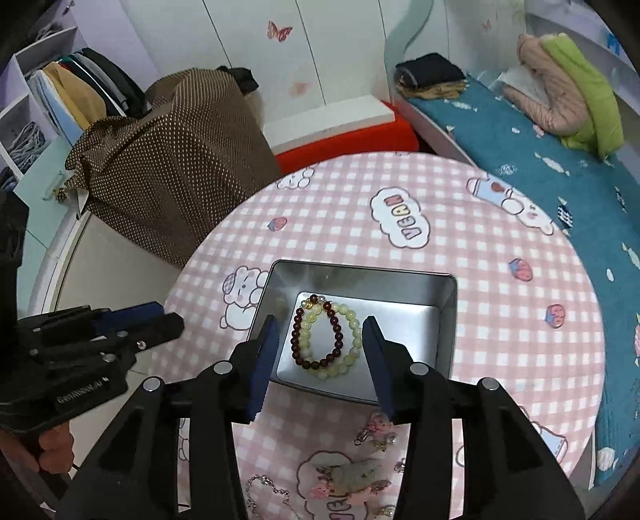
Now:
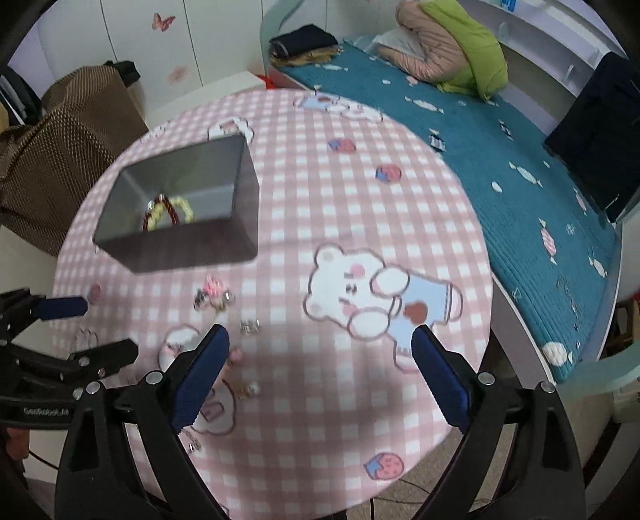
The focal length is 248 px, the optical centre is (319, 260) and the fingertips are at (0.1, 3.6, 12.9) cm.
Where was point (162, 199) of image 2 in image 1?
[322, 300]
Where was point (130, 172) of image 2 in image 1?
[288, 266]
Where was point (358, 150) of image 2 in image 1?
[534, 278]
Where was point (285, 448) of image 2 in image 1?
out of view
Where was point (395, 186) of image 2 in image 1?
[558, 333]
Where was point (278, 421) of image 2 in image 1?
out of view
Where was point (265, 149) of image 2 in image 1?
[445, 257]
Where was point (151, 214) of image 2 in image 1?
[303, 312]
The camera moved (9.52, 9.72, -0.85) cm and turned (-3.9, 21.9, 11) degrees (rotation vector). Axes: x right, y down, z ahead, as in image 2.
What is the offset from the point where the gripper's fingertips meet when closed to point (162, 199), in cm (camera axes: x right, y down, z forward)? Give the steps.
Same point in image 1: (322, 300)
Lens distortion: too large to triangulate
Depth by eye ≈ 22.7 cm
Right of the camera ≈ -17.3 cm
Down from the camera ≈ -6.8 cm
Offset = (right, down, depth) - fingertips = (-17.3, -6.8, 22.7) - (0.1, 3.6, 12.9) = (-17.4, -10.4, 9.8) cm
Would closing now pinch that exact spot? no
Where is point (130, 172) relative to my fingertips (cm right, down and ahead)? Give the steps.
Same point in image 1: (288, 266)
Lens distortion: too large to triangulate
Depth by eye ≈ 18.9 cm
Right of the camera ≈ -19.7 cm
Down from the camera ≈ -9.2 cm
Offset = (right, down, depth) - fingertips = (-19.7, -9.2, 18.9) - (0.1, 3.6, 12.9) = (-19.8, -12.8, 6.0) cm
Would closing now pinch that exact spot? no
